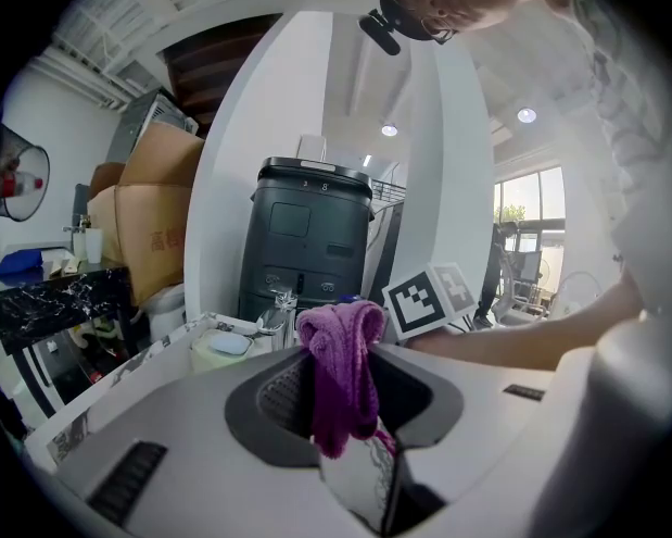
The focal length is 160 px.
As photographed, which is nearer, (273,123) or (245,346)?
(245,346)

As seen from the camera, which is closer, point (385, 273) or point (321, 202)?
point (321, 202)

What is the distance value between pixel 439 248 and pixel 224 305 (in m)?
0.957

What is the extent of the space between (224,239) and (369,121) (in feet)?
19.376

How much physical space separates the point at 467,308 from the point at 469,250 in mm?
325

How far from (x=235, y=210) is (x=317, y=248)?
0.495 m

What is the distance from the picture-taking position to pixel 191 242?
1.786 ft

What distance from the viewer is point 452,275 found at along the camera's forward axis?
0.169m

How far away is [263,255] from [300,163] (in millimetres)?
387

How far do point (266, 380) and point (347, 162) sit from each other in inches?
245.90

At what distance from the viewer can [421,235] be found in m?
0.433

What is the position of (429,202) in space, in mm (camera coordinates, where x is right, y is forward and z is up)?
(260, 404, 185)

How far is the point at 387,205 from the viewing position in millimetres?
977

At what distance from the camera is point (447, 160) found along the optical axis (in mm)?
336

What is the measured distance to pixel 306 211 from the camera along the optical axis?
626 millimetres

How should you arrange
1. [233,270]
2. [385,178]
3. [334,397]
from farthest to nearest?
[385,178] > [233,270] > [334,397]

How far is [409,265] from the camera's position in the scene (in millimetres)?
483

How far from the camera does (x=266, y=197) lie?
0.611 metres

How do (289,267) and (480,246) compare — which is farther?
(289,267)

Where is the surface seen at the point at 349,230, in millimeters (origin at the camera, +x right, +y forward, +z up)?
(54, 675, 159)

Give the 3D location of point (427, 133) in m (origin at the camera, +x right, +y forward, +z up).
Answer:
(0.301, 0.407, 0.449)

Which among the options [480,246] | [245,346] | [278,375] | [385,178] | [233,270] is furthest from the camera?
[385,178]

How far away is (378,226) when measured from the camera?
104.5 centimetres
